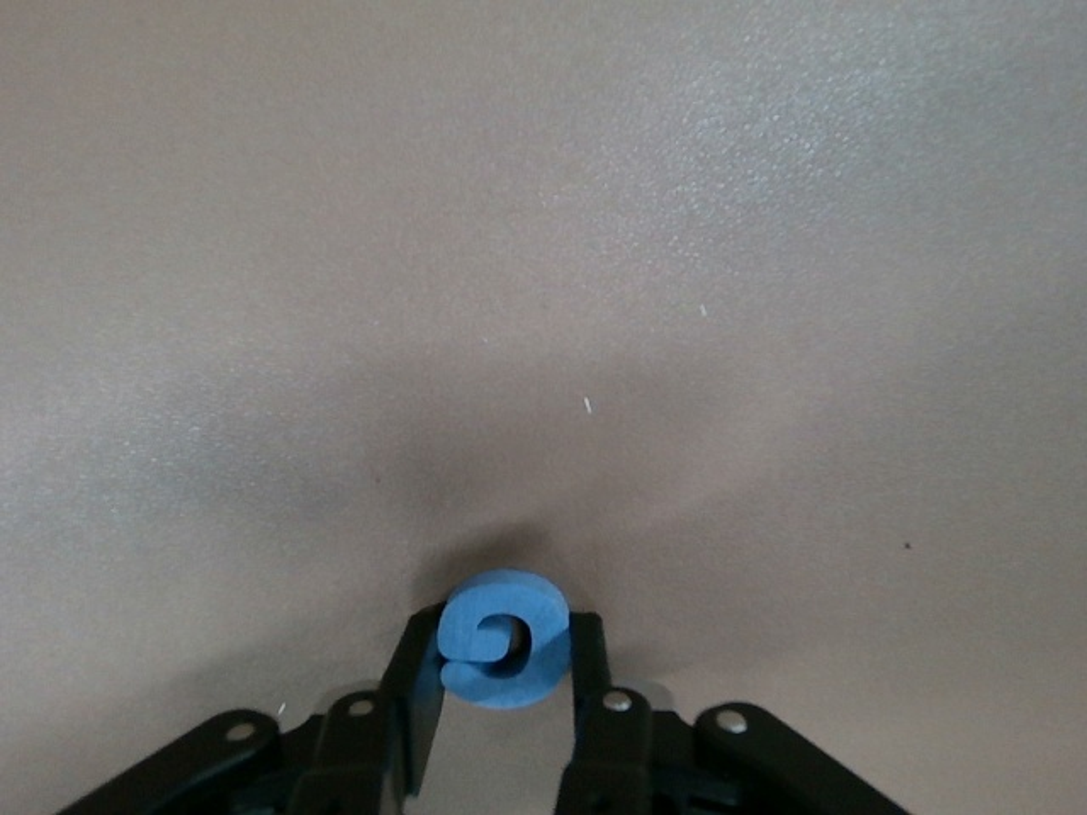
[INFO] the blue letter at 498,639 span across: 31 mm.
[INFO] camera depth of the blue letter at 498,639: 149 mm.
